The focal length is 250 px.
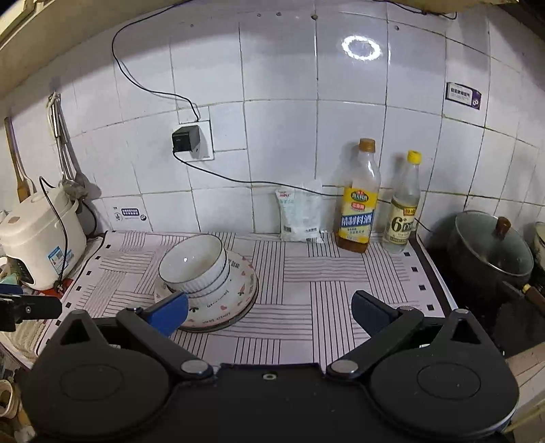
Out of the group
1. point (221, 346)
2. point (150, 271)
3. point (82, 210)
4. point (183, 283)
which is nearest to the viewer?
point (183, 283)

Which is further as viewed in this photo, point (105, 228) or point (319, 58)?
point (105, 228)

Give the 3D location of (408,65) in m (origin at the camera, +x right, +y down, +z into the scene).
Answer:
(0.304, -0.370, 0.397)

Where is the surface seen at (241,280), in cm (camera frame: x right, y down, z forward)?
(-5.3, 8.7, 49.4)

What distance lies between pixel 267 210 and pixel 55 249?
58.3cm

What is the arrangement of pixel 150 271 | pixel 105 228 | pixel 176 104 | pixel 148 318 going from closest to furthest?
pixel 148 318 → pixel 176 104 → pixel 150 271 → pixel 105 228

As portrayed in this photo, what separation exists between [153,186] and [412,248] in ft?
2.292

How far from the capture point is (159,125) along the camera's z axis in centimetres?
51.3

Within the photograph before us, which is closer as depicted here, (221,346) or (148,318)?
(148,318)

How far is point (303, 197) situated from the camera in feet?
1.867

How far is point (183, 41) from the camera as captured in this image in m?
0.396

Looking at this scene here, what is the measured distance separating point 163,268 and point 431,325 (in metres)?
0.414

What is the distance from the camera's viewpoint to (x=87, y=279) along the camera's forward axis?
1.755ft

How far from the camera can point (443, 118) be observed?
0.453 metres

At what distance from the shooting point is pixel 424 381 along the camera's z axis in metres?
0.044

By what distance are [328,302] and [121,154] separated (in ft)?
1.996

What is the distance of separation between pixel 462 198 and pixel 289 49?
0.606 meters

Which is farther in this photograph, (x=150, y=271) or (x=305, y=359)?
(x=150, y=271)

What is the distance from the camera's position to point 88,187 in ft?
2.014

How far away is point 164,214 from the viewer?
26.04 inches

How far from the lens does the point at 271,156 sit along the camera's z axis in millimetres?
553

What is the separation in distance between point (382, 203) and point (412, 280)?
211mm

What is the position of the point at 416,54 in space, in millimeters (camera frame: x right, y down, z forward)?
(323, -397, 377)
